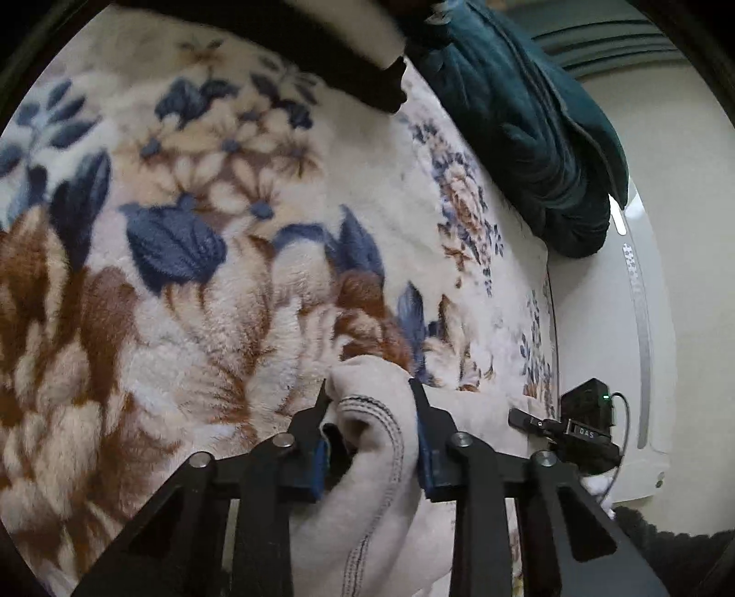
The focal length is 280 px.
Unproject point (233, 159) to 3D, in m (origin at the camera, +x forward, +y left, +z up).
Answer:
(0.109, 0.065, 0.072)

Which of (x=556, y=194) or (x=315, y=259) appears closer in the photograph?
(x=315, y=259)

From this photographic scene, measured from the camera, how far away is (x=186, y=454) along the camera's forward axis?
0.079 metres

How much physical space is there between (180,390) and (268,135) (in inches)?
5.19

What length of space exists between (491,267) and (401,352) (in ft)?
0.693

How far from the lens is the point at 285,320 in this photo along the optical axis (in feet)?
0.395

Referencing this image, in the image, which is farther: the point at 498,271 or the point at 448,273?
the point at 498,271

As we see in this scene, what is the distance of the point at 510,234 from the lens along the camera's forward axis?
425 mm

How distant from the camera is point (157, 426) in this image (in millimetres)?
74

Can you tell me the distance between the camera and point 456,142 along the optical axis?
322 mm

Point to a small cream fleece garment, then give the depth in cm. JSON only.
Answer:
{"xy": [377, 441], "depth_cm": 7.9}

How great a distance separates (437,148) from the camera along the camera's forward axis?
0.884ft

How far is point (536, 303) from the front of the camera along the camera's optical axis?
1.663 feet

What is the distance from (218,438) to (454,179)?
0.318 metres

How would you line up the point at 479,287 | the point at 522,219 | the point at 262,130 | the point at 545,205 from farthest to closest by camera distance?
1. the point at 522,219
2. the point at 545,205
3. the point at 479,287
4. the point at 262,130

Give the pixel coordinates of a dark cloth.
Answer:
(349, 60)

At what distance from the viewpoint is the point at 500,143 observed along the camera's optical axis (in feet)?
1.117

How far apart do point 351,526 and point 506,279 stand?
1.246 feet

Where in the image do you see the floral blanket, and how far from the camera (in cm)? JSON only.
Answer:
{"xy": [207, 257], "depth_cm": 9.8}

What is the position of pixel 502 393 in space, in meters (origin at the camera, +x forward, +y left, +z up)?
(0.305, -0.161, -0.103)
